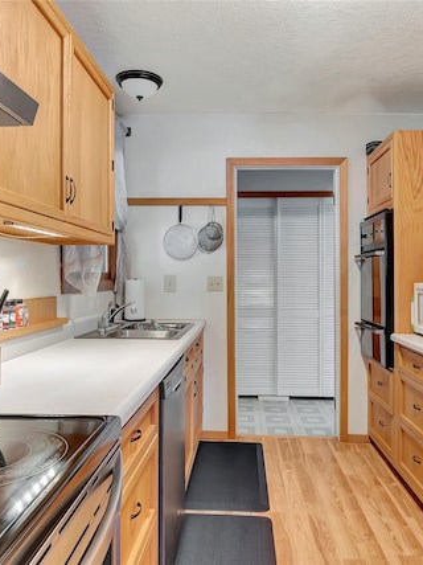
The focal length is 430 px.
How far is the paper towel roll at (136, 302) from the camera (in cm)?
302.9
